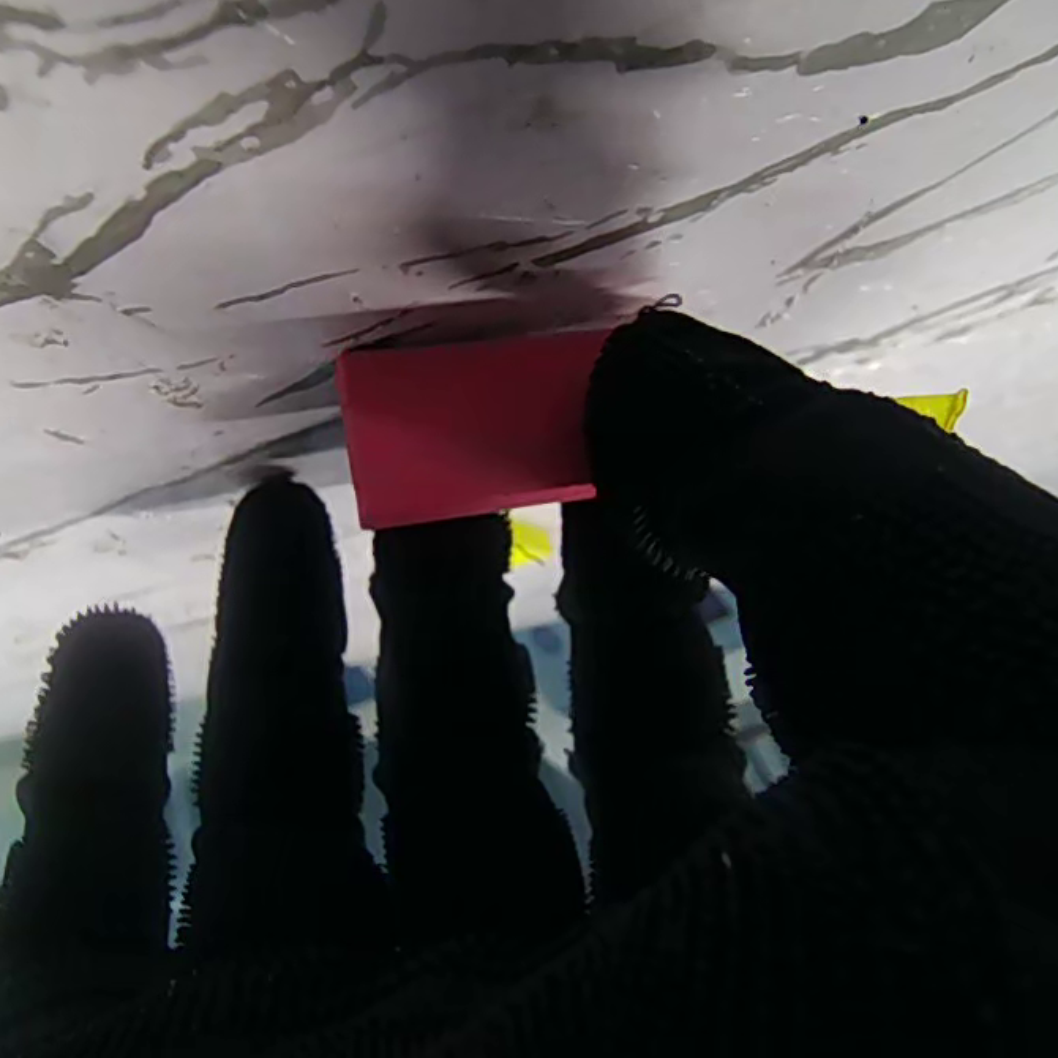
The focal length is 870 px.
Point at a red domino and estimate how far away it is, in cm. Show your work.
Pixel: (465, 425)
Endpoints: (480, 340), (500, 512)
Size in pixels = √((500 − 480)² + (512 − 340)²) = 173 px
Actual size ≈ 2.1 cm
Distance = focal length × actual size ÷ size in pixels = 870 × 2.1 ÷ 173 = 10.6 cm
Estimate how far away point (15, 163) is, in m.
0.060
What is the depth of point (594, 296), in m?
0.102
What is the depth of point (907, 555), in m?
0.064
